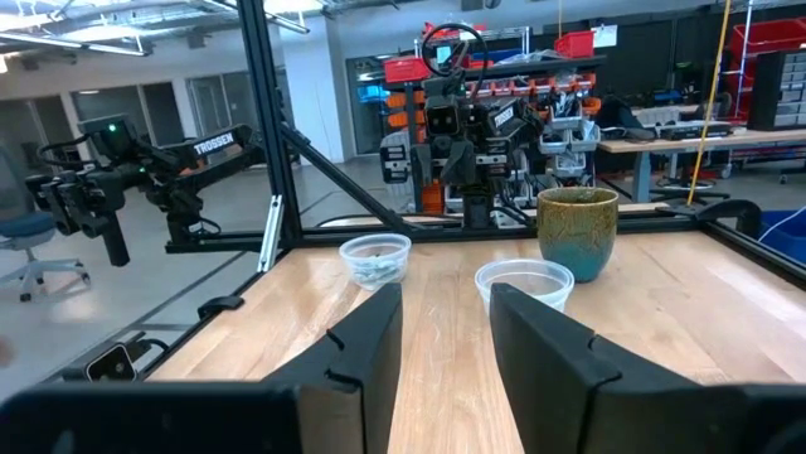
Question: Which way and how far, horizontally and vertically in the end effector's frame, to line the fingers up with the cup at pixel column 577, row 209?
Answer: 19.6 centimetres to the right; 9.4 centimetres down

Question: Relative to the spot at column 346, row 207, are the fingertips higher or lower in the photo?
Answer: lower

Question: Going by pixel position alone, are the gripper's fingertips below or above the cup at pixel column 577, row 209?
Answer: below

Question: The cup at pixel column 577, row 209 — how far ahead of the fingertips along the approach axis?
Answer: 37.0 centimetres

